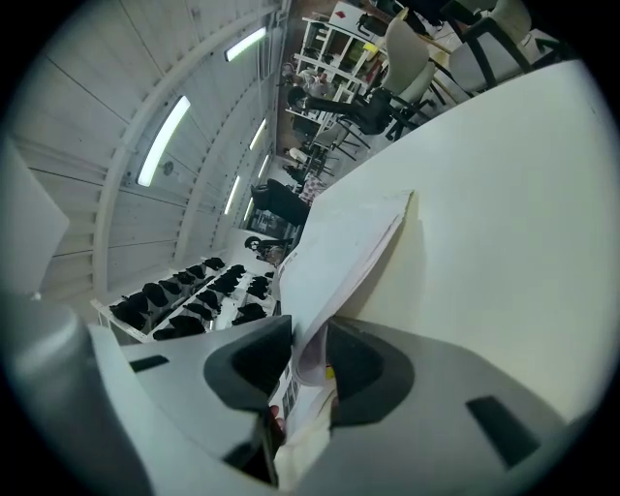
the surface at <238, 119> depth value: 2813mm
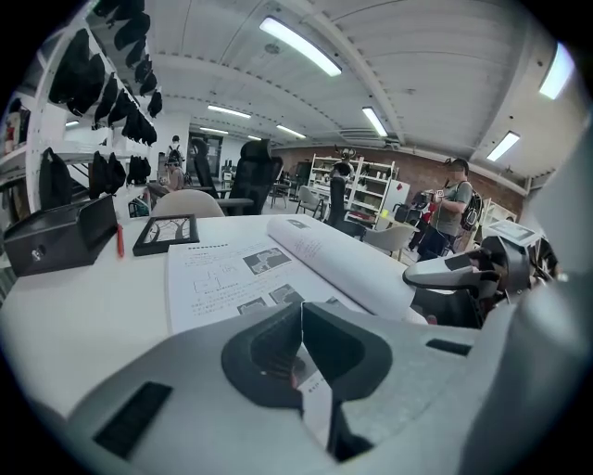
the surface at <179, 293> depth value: 110mm
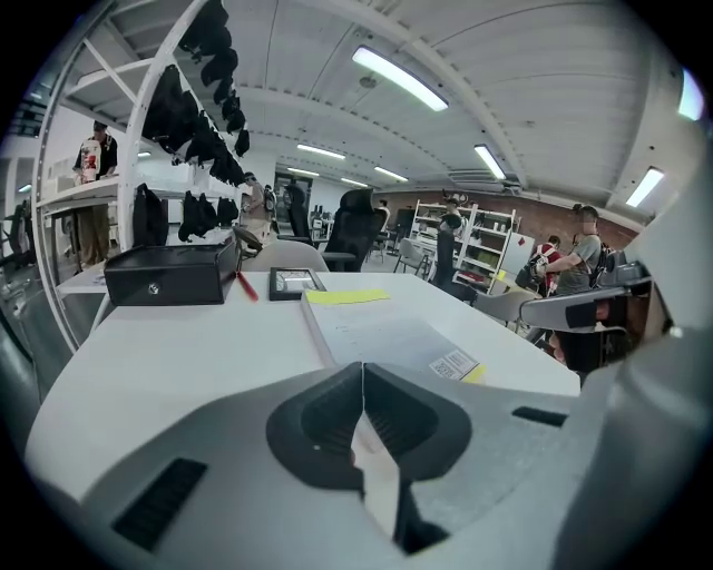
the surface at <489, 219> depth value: 3281mm
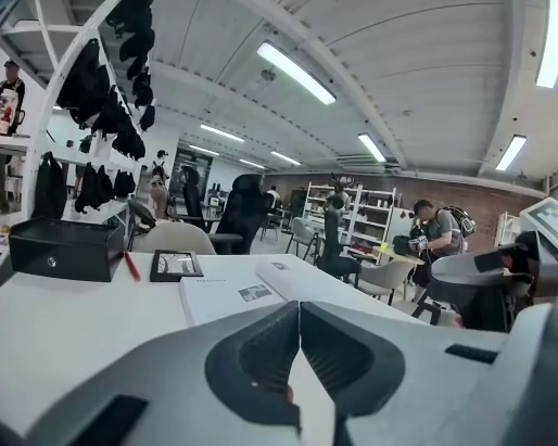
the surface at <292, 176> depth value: 5458mm
